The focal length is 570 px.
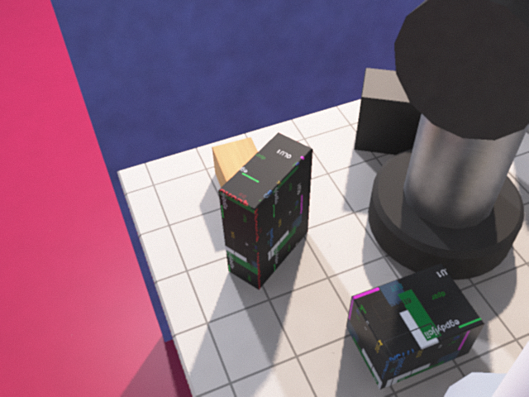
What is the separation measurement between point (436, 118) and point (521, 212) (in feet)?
0.451

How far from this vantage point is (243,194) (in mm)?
359

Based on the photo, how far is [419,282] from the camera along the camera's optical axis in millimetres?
374

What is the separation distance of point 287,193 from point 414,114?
0.509 ft

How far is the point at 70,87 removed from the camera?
197.3 centimetres

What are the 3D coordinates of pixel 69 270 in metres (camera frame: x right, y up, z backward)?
(-0.507, -0.187, -1.476)

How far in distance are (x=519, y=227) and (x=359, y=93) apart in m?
0.616

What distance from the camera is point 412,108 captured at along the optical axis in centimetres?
46.7

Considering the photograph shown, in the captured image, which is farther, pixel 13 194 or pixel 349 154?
pixel 13 194

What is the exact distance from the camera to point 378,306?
14.29 inches

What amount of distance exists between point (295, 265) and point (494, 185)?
0.503 ft

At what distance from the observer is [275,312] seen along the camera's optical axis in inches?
16.14

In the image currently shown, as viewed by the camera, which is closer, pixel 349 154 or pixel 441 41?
pixel 441 41

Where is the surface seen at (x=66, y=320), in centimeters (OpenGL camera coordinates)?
(-48.0, -29.6, -138.2)

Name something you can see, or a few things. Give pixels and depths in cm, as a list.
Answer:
- box (266,208): 36.5 cm

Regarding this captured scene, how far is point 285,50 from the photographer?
2.839ft

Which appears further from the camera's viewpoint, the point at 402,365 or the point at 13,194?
the point at 13,194

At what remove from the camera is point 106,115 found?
2.693 feet
